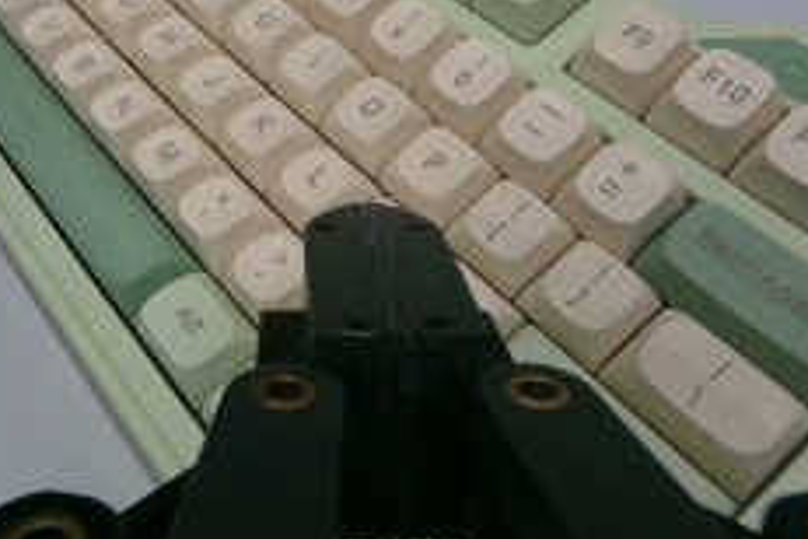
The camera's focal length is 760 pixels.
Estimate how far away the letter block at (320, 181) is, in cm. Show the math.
Real size: about 1.8 cm
Edges: (271, 198), (354, 170)
Size in the image = sqrt((354 - 271)^2 + (198 - 170)^2) = 88 px
Depth = focal length * real size / size in the image = 760 * 1.8 / 88 = 15.5 cm
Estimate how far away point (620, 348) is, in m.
0.132
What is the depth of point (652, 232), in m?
0.138
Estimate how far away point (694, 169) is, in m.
0.145
